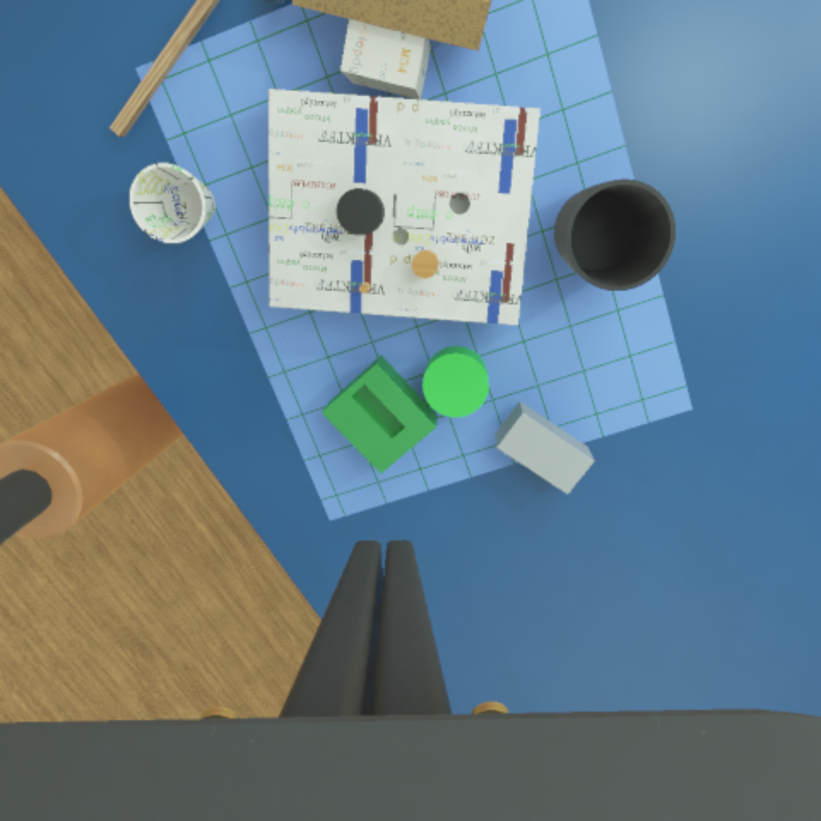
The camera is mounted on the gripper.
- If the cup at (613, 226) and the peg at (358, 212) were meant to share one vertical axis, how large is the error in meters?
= 0.167
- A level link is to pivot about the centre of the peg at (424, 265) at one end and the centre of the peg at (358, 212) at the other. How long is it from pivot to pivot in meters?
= 0.054
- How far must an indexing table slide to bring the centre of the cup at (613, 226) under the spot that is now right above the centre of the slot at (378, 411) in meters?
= 0.213
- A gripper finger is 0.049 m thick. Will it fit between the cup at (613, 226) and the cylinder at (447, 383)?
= yes
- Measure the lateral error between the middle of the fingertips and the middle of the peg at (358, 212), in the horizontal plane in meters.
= 0.084
